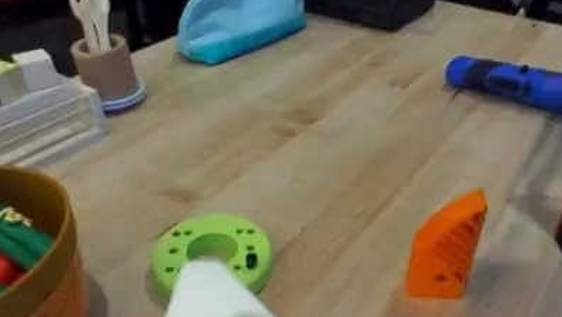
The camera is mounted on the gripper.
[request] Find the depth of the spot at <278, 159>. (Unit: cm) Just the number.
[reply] 52.4
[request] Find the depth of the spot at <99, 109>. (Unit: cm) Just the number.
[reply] 55.0
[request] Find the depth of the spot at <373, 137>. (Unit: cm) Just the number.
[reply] 55.7
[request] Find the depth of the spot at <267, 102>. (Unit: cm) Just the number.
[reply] 62.8
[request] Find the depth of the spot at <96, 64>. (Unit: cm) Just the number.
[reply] 57.6
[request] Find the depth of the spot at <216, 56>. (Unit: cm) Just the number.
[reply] 71.0
